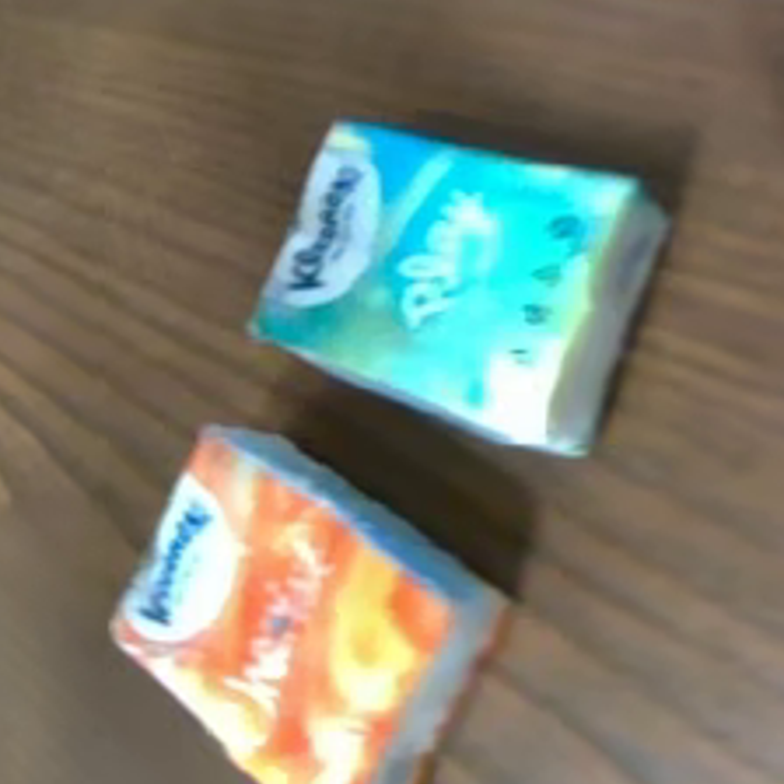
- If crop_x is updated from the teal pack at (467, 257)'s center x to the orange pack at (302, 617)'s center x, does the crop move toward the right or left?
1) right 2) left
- 2) left
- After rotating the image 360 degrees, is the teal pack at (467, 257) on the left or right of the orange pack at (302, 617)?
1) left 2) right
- 2) right
